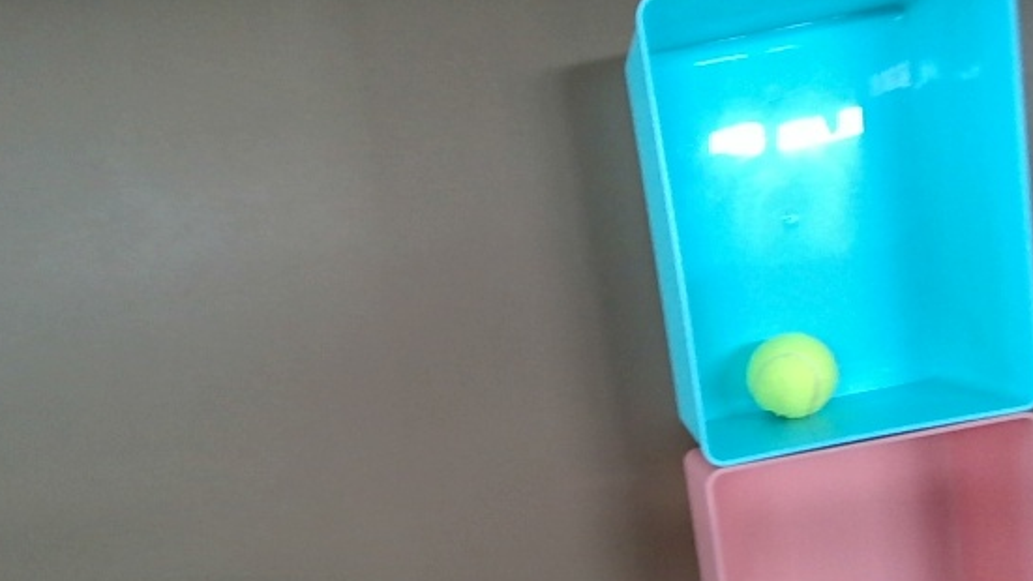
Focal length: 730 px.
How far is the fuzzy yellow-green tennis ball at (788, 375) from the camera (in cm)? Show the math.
Actual span: about 6.6 cm
Opposite edges: (747, 375), (837, 375)
Span in pixels = 837 - 747 = 90 px
Depth = focal length * actual span / span in pixels = 730 * 6.6 / 90 = 53.5 cm
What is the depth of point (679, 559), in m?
0.627
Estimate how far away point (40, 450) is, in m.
0.616
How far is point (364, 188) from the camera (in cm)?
58.3
